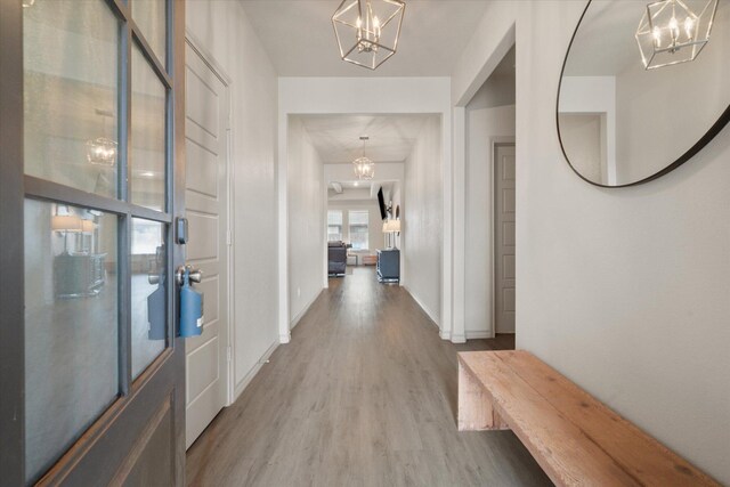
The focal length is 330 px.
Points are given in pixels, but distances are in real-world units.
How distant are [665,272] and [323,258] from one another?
6485 millimetres

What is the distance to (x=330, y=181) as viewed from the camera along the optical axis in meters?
7.55

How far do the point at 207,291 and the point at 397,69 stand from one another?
275 centimetres

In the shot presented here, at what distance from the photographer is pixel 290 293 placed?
12.1ft

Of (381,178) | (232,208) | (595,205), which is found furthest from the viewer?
(381,178)

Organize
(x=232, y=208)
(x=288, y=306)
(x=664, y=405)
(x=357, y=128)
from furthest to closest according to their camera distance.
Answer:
(x=357, y=128) → (x=288, y=306) → (x=232, y=208) → (x=664, y=405)

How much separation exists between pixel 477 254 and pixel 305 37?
2.69 meters

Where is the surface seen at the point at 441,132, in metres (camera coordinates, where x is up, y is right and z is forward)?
(1.21, 0.84, 3.57)

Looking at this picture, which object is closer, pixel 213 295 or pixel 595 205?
pixel 595 205

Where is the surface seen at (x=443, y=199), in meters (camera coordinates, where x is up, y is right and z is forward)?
(0.48, 0.85, 3.53)

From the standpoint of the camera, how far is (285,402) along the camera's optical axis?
7.16 ft

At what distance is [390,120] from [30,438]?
4.65m

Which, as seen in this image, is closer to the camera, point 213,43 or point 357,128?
point 213,43

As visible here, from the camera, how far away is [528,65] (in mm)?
1778

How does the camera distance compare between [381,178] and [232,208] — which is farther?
[381,178]

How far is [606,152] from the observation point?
120 centimetres

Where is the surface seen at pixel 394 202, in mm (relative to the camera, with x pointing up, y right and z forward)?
(1192, 844, 9469)

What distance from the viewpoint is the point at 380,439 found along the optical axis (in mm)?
1775

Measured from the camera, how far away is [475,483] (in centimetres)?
147

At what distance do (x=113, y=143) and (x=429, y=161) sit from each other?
4355 mm

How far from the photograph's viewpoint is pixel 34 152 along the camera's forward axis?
46 centimetres

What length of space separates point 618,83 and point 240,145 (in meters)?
2.14

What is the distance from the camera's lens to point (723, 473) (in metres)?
0.84
